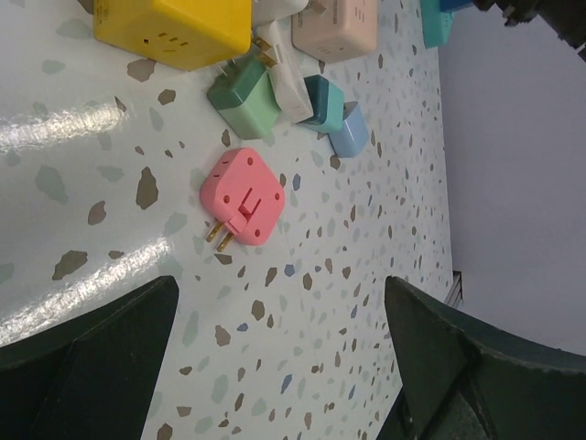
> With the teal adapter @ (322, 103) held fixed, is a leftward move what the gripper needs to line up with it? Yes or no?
no
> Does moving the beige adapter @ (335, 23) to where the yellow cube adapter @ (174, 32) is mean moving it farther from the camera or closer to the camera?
closer
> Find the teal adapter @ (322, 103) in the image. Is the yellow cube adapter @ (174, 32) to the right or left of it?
left
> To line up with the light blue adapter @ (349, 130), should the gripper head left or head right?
right
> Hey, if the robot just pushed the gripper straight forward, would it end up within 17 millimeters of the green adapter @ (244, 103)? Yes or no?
no
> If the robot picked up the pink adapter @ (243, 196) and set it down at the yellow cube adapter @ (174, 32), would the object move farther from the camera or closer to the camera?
closer
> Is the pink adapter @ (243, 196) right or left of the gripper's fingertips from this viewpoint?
left
